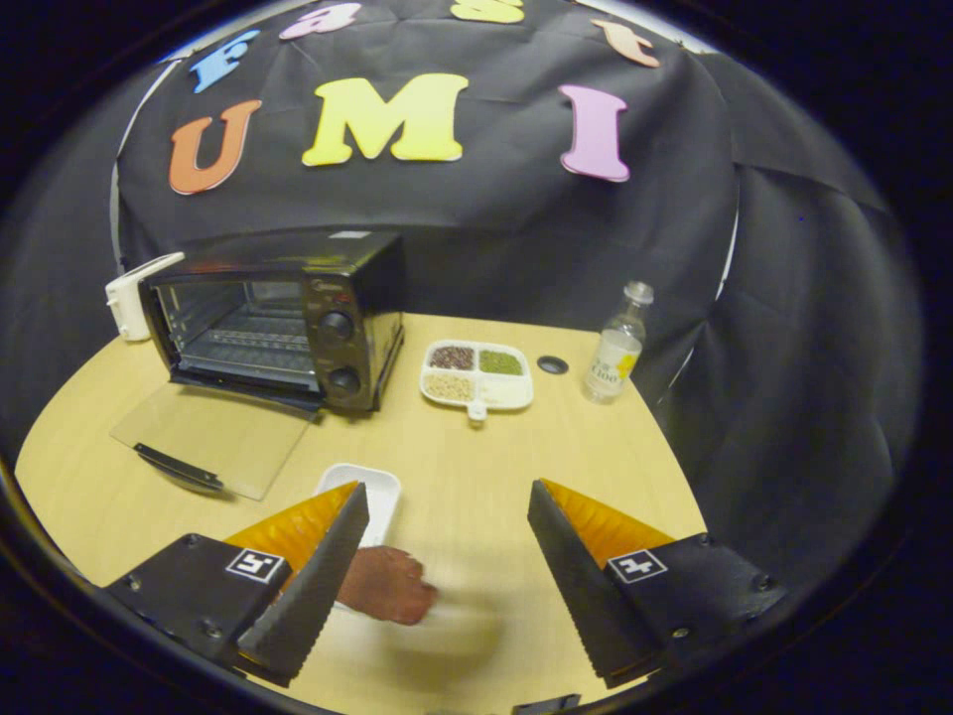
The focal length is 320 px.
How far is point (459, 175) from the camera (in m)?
0.52
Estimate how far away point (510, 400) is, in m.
0.40
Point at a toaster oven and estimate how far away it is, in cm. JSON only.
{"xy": [274, 306], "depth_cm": 50.0}
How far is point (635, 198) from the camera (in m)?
0.51
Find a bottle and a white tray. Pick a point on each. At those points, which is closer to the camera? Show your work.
Bottle: pixel (623, 334), depth: about 36.1 cm
White tray: pixel (499, 390), depth: about 41.1 cm
Compare the depths: 36.1 < 41.1
Closer to the camera: bottle
